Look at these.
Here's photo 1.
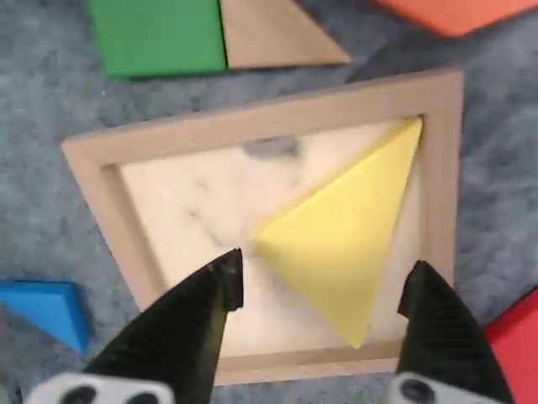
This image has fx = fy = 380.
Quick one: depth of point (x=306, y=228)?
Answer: It's about 13.7 centimeters away.
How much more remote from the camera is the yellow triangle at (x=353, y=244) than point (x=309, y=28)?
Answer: That's about 3.4 centimeters.
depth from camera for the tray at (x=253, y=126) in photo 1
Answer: It's 11.7 centimeters away.
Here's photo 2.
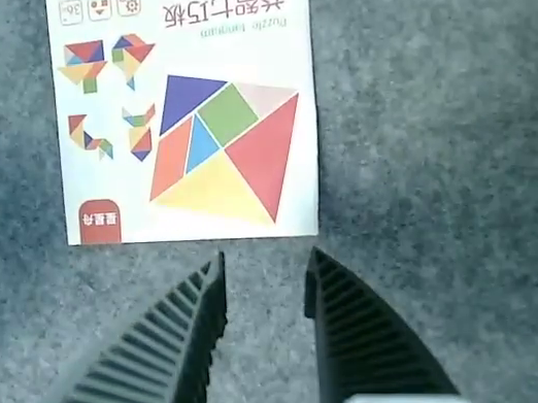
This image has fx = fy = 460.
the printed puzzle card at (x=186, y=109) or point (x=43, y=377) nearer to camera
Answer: Pretty sure it's the printed puzzle card at (x=186, y=109).
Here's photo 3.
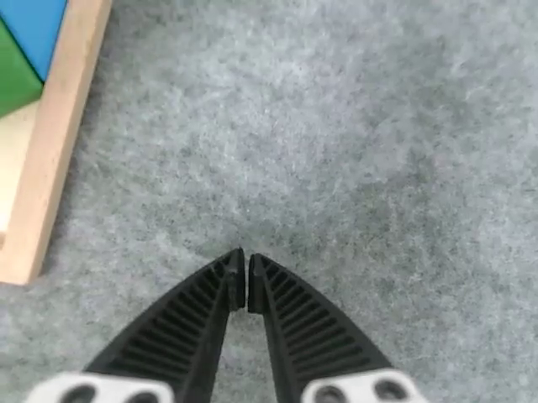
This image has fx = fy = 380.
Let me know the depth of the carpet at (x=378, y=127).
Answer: The camera is 13.8 centimeters from the carpet at (x=378, y=127).
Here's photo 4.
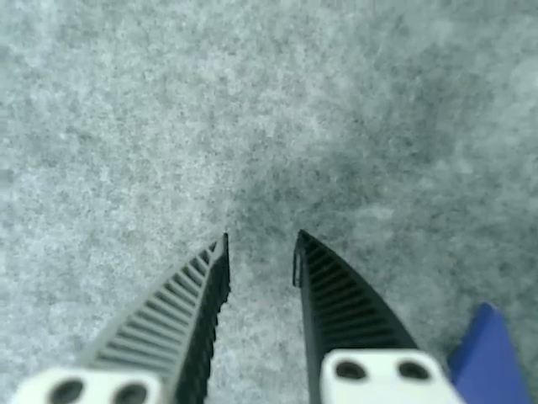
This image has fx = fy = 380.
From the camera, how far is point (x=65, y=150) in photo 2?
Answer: Somewhere near 18.2 centimeters.
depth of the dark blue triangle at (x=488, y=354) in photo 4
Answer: Somewhere near 11.7 centimeters.
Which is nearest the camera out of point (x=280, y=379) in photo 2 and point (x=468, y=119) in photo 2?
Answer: Point (x=468, y=119) in photo 2 is nearer the lens.
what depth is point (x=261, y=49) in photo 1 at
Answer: 10.8 centimeters.
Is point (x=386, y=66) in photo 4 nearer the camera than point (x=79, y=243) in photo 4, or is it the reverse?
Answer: It looks like point (x=386, y=66) in photo 4 is nearer.
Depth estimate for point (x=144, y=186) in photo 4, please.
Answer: Around 13.1 centimeters.
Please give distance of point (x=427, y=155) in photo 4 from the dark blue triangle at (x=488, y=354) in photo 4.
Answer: Close to 6.4 centimeters.
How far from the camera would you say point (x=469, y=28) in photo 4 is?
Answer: 11.2 centimeters or so.
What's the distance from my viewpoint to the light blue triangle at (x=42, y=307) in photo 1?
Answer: Depth: 15.4 centimeters.
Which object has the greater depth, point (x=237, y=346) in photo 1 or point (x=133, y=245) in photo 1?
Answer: Point (x=237, y=346) in photo 1, it's more distant.
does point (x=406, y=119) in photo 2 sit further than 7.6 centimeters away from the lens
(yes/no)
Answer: Yes
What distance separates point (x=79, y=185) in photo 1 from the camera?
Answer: About 13.2 centimeters from the camera.
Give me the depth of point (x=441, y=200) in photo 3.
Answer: 14.3 centimeters.
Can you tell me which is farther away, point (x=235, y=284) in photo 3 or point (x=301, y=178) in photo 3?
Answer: Point (x=301, y=178) in photo 3 sits farther back.
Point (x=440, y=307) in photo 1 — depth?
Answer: 9.8 centimeters, roughly.
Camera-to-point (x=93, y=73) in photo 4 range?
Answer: Point (x=93, y=73) in photo 4 sits about 12.6 centimeters away.
